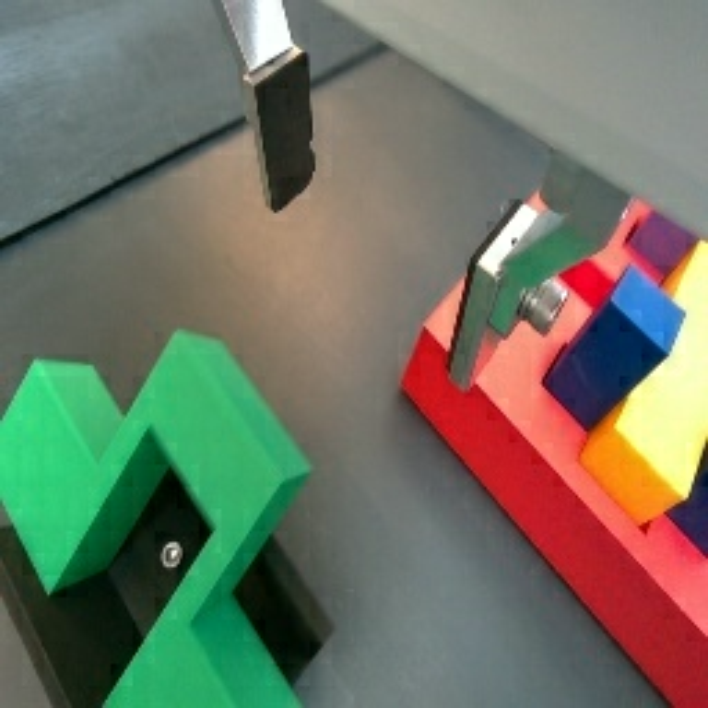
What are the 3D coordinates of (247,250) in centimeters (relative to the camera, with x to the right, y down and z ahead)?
(-7.1, -5.6, 31.1)

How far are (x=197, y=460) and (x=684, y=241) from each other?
0.32 metres

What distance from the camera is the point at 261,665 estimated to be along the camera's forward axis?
0.17 meters

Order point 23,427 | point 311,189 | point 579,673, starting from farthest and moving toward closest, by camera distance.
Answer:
1. point 311,189
2. point 579,673
3. point 23,427

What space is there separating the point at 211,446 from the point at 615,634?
0.762ft

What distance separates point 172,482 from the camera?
0.733 ft

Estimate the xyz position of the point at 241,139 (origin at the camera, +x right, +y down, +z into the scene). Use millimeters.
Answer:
(-87, -134, 359)

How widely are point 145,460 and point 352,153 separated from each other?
277 millimetres

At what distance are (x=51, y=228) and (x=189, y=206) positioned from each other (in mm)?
89

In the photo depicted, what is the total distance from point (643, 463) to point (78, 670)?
0.821 ft

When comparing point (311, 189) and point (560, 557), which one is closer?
point (560, 557)

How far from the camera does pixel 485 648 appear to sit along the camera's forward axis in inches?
8.95

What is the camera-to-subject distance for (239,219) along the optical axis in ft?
1.05

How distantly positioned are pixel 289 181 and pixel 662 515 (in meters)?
0.22

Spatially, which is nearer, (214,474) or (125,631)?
(214,474)

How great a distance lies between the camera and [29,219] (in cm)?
27.5

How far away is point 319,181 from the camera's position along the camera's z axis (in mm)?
357

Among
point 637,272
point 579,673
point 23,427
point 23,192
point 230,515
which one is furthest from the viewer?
point 23,192

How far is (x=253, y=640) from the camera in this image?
17.4cm

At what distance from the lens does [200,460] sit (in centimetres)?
15.7

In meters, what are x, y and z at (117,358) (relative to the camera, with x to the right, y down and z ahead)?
(-0.137, 0.002, 0.256)

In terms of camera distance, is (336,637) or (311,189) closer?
(336,637)

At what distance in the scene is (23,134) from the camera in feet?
0.89
